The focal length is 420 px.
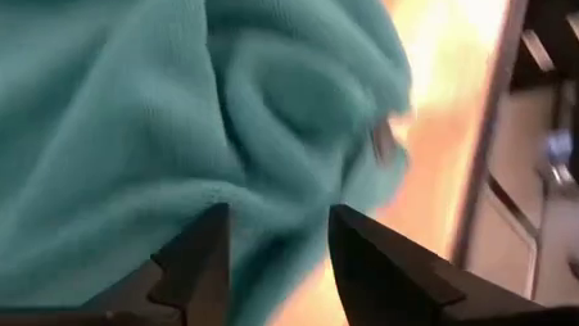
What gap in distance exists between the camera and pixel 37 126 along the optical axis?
0.093 metres

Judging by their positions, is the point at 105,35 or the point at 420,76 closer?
the point at 105,35

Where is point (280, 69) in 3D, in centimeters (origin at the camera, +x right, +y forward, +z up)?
(-0.3, 11.6, 2.6)

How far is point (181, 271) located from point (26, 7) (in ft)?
0.252

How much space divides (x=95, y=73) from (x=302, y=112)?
0.186 feet

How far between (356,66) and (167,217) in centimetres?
6.9

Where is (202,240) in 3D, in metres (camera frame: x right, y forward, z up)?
(-0.017, 0.081, -0.015)

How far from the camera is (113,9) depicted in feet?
0.339

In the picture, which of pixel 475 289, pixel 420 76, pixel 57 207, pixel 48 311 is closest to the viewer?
pixel 48 311

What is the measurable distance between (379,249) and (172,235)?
53 mm

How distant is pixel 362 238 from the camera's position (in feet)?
0.285

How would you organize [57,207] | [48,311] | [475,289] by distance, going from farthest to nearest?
[57,207], [475,289], [48,311]

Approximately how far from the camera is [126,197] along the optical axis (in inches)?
3.96

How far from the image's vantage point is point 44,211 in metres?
0.091

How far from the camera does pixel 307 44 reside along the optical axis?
118mm

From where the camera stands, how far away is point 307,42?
0.118 metres

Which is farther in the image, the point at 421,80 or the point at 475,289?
the point at 421,80

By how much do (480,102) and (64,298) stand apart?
0.223m

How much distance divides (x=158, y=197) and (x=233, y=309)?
3.9 centimetres

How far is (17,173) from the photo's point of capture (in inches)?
3.55

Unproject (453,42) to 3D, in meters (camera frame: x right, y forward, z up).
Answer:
(0.086, 0.227, 0.063)

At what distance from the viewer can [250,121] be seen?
0.113m

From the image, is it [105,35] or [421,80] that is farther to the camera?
[421,80]
